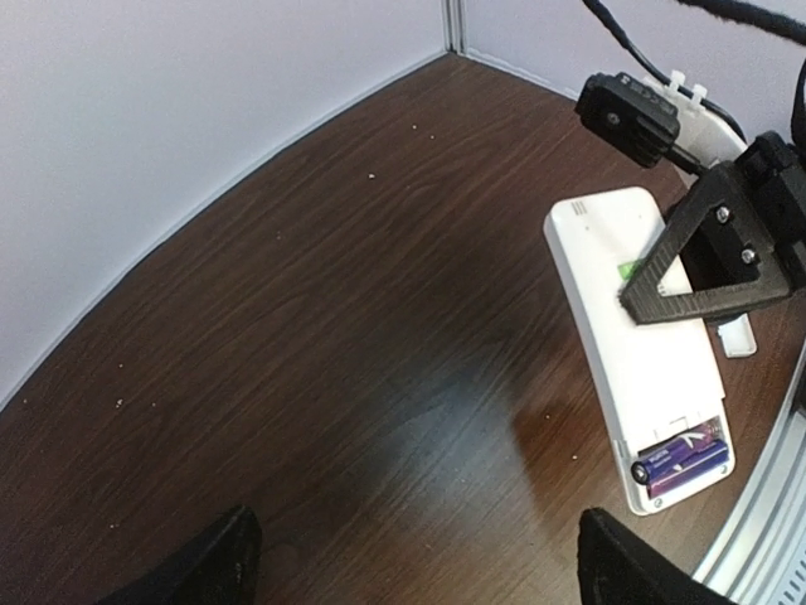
Query: Do I correct left or right to get aligned with the purple-blue battery at (714, 454)?
Result: Right.
Query: How far off is the purple-blue battery at (714, 454) from whoever took this picture in inches?
Result: About 5.6 inches.
